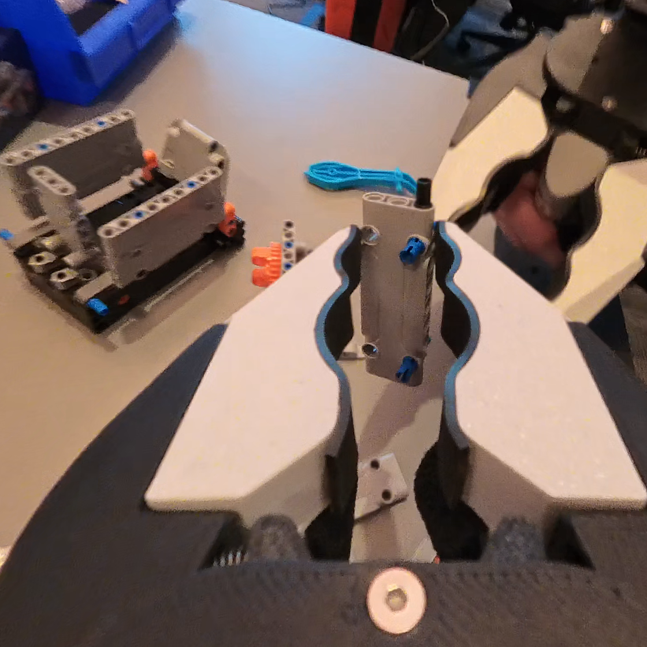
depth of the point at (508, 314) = 9 cm
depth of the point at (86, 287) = 26 cm
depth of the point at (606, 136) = 17 cm
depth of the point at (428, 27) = 148 cm
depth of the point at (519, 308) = 9 cm
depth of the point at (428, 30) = 149 cm
